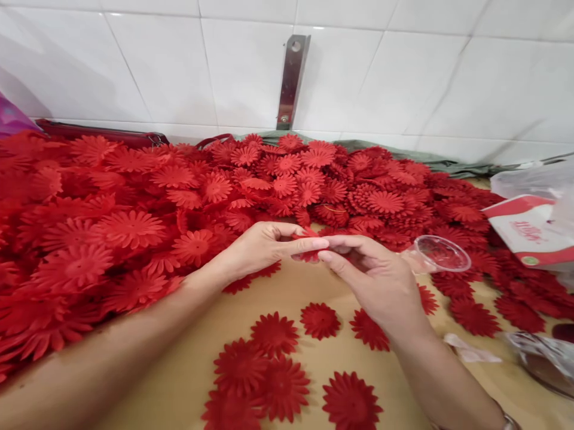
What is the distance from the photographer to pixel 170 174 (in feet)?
0.886

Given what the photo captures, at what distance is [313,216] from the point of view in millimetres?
368

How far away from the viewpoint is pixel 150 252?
21.0 cm

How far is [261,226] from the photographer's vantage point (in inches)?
8.79

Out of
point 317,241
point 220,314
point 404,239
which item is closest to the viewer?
point 317,241

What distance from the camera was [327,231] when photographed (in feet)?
1.191

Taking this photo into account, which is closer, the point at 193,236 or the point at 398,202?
the point at 193,236

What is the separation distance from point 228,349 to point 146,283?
0.137 metres

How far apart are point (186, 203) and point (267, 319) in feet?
0.766

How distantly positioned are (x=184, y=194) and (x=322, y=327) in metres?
0.299

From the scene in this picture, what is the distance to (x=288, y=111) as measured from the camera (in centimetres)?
41.3

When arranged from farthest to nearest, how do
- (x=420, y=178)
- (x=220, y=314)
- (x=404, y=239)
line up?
(x=420, y=178) > (x=404, y=239) > (x=220, y=314)

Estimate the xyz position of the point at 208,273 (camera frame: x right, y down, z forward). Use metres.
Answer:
(-0.082, 0.081, 0.188)

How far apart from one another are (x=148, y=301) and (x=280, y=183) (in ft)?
0.914

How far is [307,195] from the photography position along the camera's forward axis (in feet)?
1.100

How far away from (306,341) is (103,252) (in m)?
0.268

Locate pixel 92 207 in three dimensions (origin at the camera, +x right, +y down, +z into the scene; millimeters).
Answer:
(-229, -11, 199)

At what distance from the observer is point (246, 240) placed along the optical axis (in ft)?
0.694

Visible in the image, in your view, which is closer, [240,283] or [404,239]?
[240,283]

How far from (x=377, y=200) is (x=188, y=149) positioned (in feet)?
1.423

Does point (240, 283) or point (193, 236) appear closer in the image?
point (193, 236)

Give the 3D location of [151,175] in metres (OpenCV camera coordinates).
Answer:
(-0.200, -0.077, 0.258)

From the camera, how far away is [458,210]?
0.380 metres
